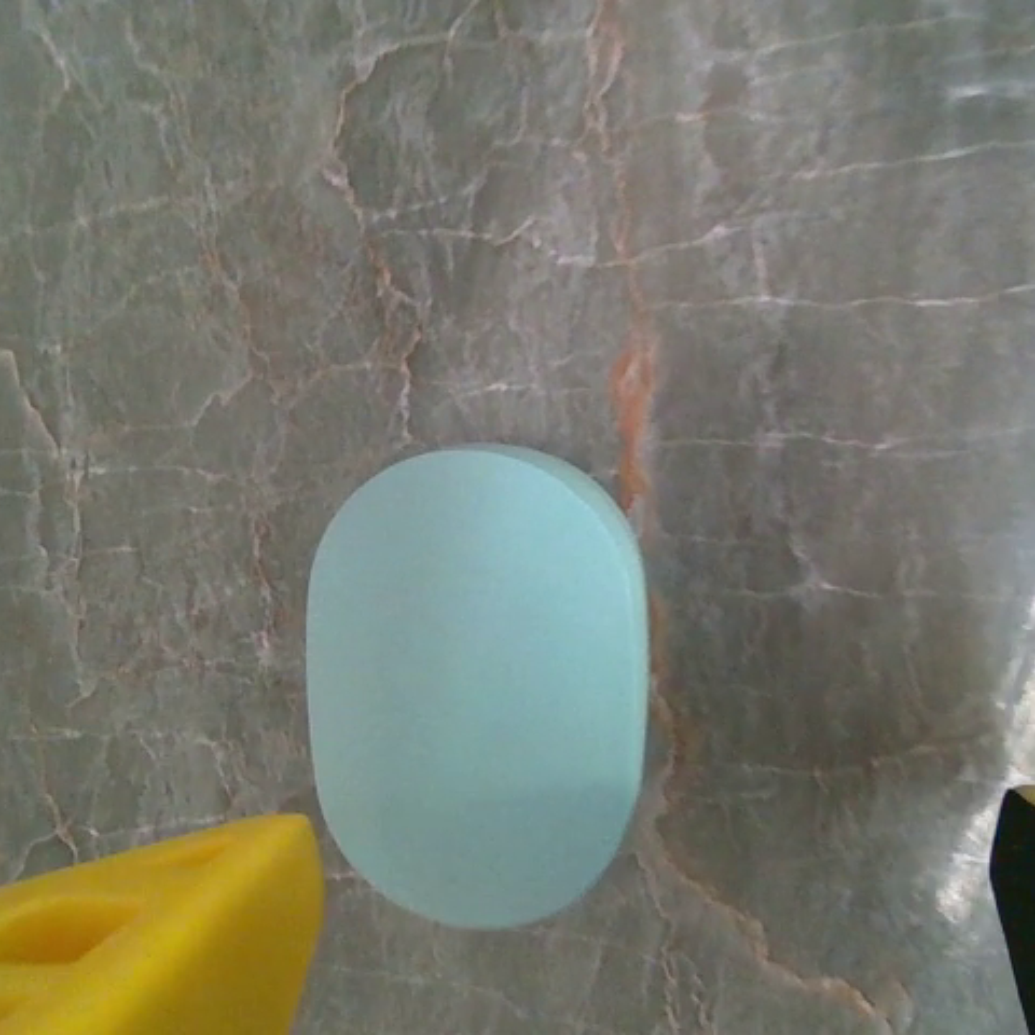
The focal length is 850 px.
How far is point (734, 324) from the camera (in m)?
0.115
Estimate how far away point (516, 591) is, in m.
0.102
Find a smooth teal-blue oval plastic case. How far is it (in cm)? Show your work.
Pixel: (475, 602)
Edge pixels: (477, 447), (477, 926)
Apparent size = 926 - 447 = 479 px
True size ≈ 6.0 cm
Depth = focal length · true size / apparent size = 850 · 6.0 / 479 = 10.6 cm
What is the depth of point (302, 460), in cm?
12.3
